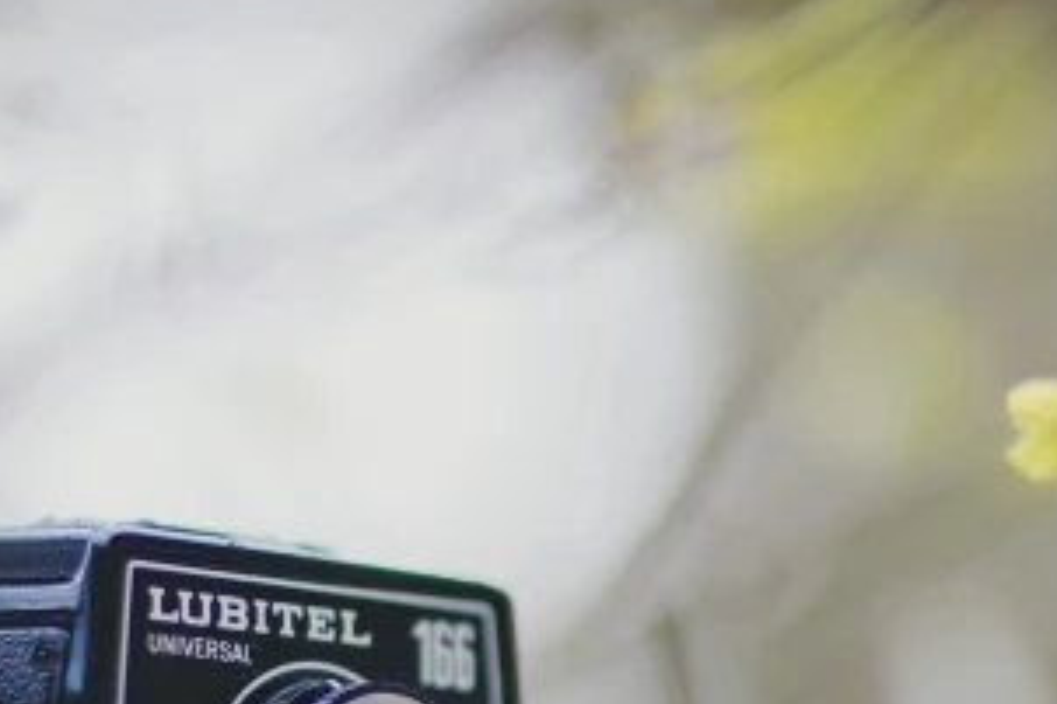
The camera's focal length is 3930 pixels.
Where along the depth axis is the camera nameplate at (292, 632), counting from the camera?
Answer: 0.546 m
